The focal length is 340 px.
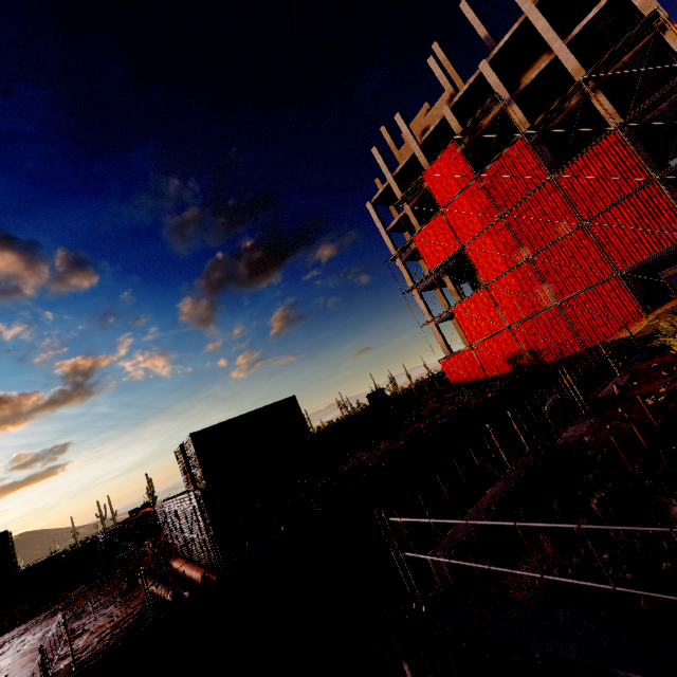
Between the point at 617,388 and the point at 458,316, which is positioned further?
the point at 458,316

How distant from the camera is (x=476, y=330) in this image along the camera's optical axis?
100.0ft

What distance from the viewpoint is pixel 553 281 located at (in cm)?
2509

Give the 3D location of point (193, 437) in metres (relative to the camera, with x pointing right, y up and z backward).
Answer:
(-7.12, -4.84, -16.56)

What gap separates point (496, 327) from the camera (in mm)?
29031

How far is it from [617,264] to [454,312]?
39.8 ft

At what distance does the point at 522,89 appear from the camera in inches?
1025

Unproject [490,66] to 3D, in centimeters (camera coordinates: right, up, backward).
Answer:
(1225, 2198, -2731)

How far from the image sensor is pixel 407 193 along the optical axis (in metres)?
33.5

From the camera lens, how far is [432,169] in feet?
100

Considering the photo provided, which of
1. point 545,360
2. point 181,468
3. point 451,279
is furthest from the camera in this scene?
point 451,279

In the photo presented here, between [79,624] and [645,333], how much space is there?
102ft

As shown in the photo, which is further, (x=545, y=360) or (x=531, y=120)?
(x=531, y=120)

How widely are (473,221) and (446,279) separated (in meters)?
6.55

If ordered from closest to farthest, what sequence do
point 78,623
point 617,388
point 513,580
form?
1. point 513,580
2. point 617,388
3. point 78,623

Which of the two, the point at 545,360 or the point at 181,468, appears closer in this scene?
the point at 181,468

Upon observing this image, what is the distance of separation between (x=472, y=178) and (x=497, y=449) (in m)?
21.5

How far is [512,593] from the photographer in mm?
4320

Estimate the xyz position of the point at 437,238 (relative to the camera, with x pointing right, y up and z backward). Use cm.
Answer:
(922, 932, -3155)

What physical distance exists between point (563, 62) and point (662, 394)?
86.6 feet

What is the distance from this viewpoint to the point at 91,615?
44.0 feet

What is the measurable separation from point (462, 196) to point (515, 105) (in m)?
7.24

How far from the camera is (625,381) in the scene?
11.6 meters
